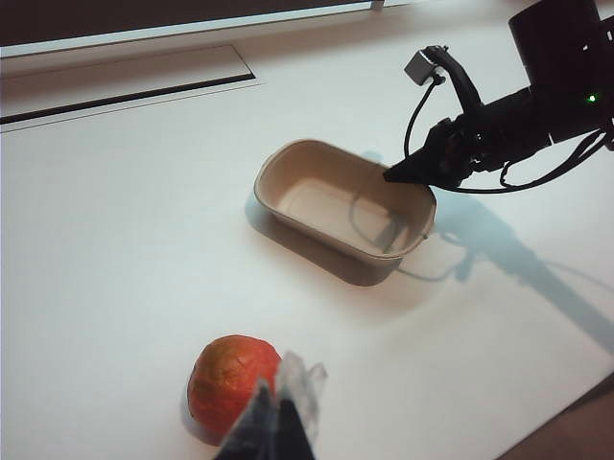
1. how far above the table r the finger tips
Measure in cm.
28.9 cm
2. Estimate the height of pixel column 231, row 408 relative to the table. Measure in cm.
5.9 cm
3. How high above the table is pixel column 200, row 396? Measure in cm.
5.1 cm
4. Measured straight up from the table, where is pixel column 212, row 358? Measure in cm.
6.7 cm
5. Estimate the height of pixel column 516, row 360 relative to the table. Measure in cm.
0.0 cm
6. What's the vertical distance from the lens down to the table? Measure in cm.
38.7 cm
